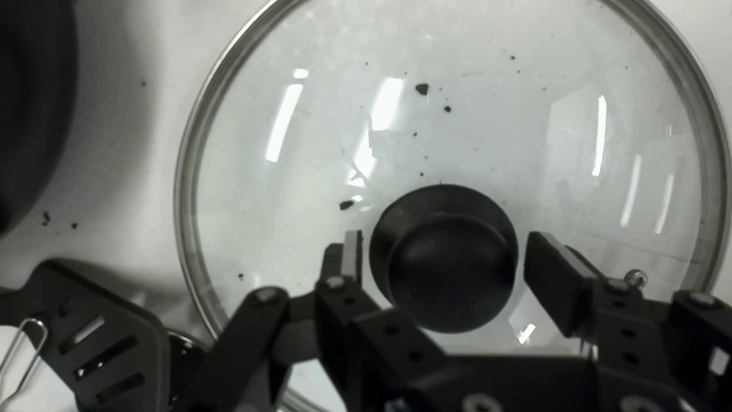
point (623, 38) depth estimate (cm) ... 18.0
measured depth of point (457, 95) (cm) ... 19.1
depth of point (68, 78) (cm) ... 18.6
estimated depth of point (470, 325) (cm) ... 17.3
